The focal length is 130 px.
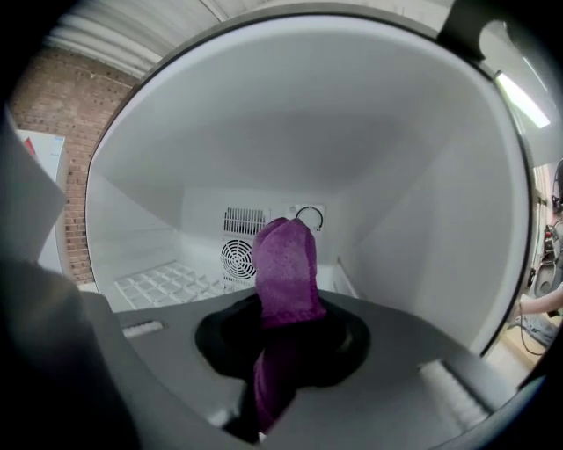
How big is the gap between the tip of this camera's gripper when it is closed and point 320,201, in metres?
0.128

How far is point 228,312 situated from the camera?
0.215 ft

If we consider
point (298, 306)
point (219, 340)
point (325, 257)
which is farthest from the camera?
point (325, 257)

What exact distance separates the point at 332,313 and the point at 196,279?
25.5cm

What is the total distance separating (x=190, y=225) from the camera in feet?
0.789

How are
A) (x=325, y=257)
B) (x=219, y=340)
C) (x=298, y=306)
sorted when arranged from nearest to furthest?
(x=219, y=340) < (x=298, y=306) < (x=325, y=257)

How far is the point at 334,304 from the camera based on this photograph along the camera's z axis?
7.5cm

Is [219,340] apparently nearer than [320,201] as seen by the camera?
Yes

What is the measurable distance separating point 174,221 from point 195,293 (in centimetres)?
17.6

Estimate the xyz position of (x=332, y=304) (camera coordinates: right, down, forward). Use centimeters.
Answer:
(3.2, 5.3, 7.5)

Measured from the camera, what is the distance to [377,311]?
6.3 centimetres

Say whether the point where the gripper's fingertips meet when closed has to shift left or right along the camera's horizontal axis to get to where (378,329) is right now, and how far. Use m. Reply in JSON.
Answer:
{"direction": "right", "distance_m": 0.057}

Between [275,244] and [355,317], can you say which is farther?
[275,244]

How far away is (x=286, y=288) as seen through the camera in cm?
8.1

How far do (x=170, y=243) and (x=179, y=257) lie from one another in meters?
0.038

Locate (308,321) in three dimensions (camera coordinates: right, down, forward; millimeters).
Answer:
(15, 60, 69)

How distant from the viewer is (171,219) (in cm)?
24.4

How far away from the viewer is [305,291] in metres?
0.079

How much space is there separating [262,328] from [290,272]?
42 mm

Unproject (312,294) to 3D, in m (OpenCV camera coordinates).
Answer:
(0.019, 0.047, 0.079)

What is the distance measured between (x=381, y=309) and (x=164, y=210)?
0.365 m

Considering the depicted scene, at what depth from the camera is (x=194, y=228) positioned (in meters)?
0.236

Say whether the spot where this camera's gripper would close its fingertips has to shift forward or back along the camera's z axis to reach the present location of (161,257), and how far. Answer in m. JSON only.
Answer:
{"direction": "forward", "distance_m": 0.120}

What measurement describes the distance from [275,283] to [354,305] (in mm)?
54

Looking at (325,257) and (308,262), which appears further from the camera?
(325,257)

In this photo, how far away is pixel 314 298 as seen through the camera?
0.078 metres

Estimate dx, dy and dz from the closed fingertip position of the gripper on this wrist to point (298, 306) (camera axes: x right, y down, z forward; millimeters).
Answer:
(16, 0, -31)
